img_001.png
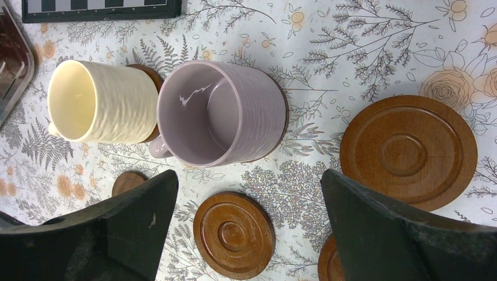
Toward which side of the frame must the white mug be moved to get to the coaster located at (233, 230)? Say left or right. right
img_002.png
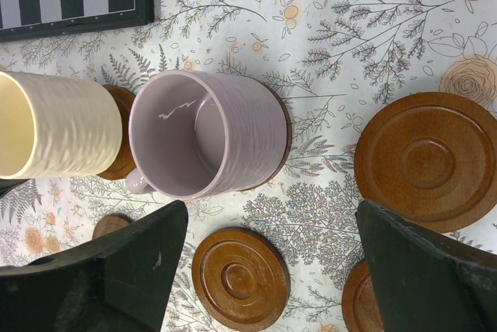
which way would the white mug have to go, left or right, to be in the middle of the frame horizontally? right
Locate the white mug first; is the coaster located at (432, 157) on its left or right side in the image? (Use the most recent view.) right
